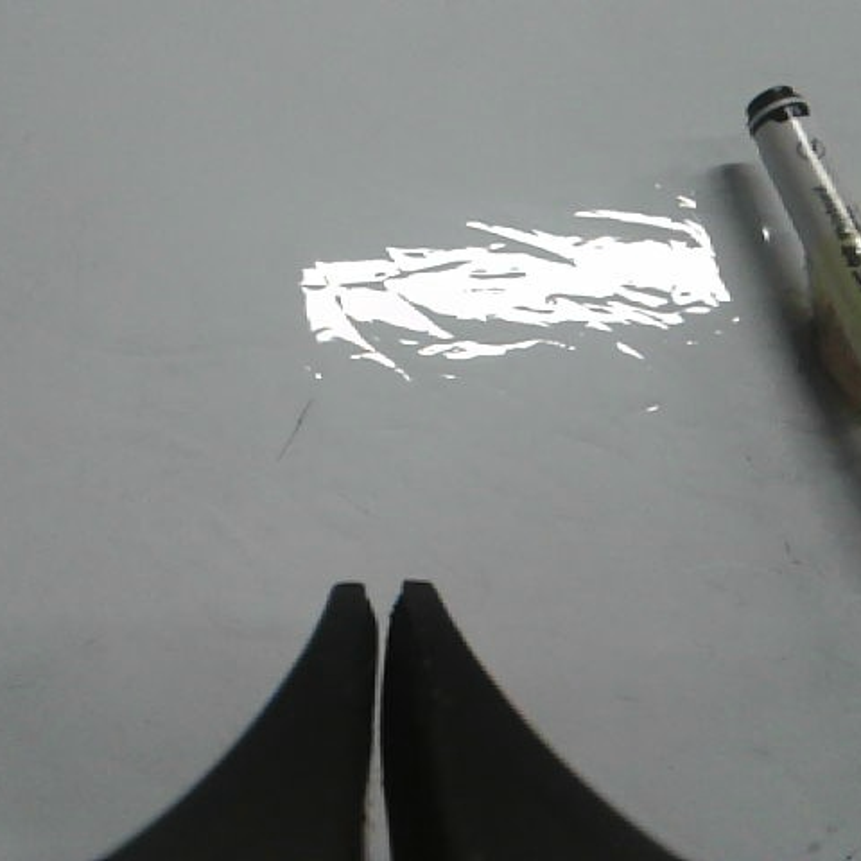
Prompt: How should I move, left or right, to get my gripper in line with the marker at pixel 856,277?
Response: right

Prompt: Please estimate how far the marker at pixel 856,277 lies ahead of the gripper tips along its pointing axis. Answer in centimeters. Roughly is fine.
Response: 11 cm

